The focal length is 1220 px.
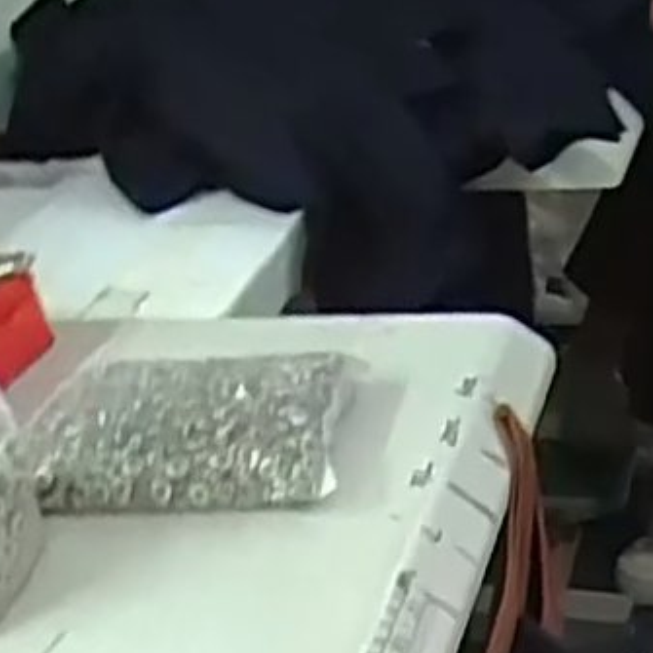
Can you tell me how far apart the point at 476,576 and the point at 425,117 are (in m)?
0.498

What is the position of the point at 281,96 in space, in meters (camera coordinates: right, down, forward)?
(-0.034, -0.186, 1.044)

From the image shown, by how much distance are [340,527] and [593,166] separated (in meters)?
0.483

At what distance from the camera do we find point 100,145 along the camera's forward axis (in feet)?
3.510

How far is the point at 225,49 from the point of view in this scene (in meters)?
1.117

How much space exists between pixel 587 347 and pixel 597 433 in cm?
17.7

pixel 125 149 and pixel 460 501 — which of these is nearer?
pixel 460 501

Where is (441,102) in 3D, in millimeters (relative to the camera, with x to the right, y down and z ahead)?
(92, -175, 988)

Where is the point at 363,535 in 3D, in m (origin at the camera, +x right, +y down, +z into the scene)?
(0.018, 0.100, 0.579)

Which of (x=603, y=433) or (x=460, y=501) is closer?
(x=460, y=501)

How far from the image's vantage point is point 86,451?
2.135 ft

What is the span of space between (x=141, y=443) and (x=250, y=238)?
1.081 ft

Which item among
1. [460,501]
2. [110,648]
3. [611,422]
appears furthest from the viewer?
[611,422]

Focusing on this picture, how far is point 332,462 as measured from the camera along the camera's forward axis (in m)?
0.616

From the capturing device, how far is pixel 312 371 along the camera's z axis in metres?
0.663

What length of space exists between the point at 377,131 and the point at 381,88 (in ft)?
0.111

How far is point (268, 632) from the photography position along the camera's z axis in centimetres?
52.3

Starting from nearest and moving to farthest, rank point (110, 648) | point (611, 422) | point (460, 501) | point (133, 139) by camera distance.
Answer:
point (110, 648) → point (460, 501) → point (133, 139) → point (611, 422)

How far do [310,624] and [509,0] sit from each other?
687mm

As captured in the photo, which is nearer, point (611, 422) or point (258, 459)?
point (258, 459)

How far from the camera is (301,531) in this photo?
1.933 feet

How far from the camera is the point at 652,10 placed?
1105mm

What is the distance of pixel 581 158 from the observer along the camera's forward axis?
96.1 centimetres
